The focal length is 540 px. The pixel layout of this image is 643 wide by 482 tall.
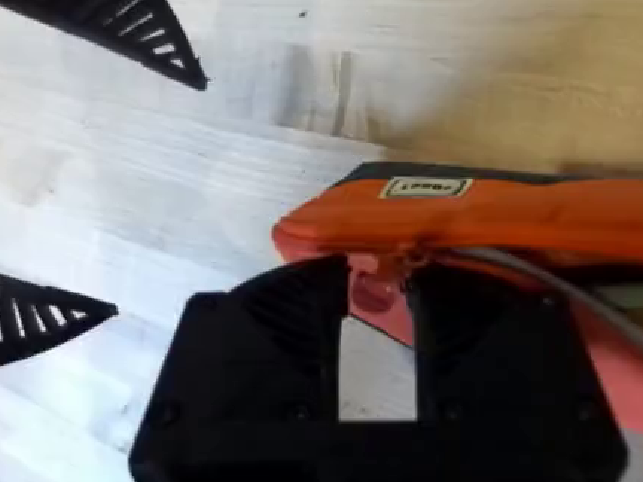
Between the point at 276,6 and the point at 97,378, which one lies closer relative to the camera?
the point at 276,6

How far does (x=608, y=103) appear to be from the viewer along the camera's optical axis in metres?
0.23

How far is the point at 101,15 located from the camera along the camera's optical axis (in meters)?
0.21

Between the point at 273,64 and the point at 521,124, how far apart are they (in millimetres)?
149

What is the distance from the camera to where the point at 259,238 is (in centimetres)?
32.6

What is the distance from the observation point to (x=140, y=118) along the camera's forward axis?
37.0 cm

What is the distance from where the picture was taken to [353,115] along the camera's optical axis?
0.30 metres

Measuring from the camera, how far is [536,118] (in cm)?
25.0

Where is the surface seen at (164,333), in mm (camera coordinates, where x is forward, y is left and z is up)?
(361, 99, -59)

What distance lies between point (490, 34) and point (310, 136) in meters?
0.11

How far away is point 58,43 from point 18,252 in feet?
0.51

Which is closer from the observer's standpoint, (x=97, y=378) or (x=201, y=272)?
(x=201, y=272)

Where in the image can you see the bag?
(588, 225)

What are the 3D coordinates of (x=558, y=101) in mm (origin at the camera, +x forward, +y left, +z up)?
(245, -112, 66)

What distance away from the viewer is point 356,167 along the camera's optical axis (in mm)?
295

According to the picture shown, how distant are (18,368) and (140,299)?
132mm

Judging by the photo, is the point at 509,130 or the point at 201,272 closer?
the point at 509,130

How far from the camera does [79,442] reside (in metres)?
0.40
